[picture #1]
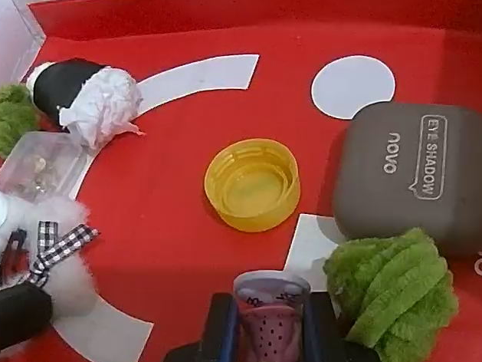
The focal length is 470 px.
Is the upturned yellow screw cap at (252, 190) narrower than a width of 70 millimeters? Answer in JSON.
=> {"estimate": true}
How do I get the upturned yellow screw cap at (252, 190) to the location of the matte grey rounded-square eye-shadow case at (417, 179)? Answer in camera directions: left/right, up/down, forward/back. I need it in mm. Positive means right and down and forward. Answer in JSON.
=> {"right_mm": 46, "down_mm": -3, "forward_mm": -28}
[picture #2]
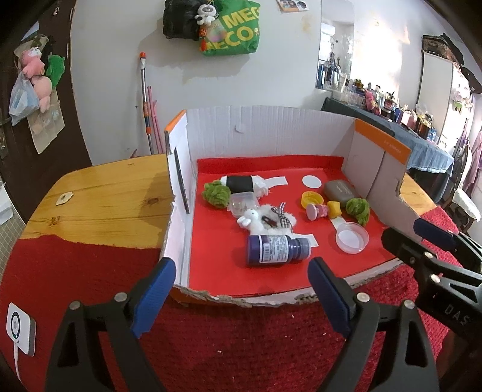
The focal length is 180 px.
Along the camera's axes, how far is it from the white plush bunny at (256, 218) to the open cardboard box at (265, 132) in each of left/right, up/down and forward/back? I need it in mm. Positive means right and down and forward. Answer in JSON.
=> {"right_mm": 20, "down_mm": -120, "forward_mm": 63}
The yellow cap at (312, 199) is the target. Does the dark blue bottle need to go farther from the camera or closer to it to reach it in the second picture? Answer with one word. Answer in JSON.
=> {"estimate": "farther"}
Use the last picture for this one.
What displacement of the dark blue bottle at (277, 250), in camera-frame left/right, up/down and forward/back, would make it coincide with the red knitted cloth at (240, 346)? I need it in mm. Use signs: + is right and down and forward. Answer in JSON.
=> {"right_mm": -30, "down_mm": 72, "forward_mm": -34}
